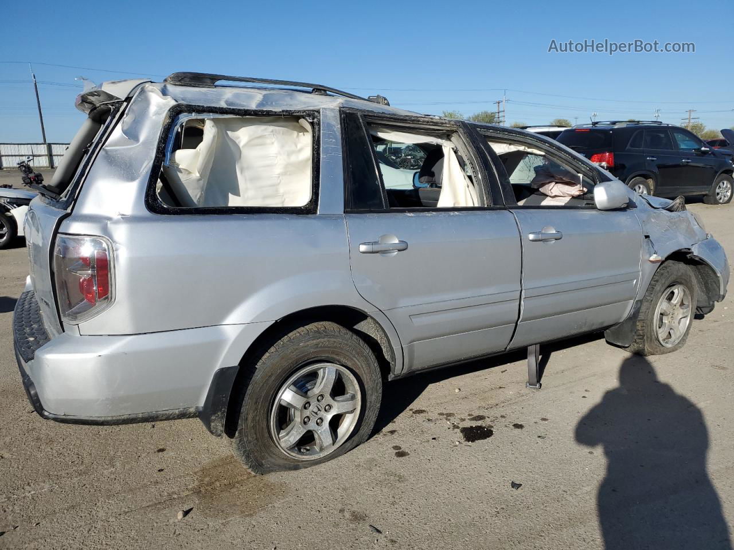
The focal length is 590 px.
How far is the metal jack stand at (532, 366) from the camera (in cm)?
403.1
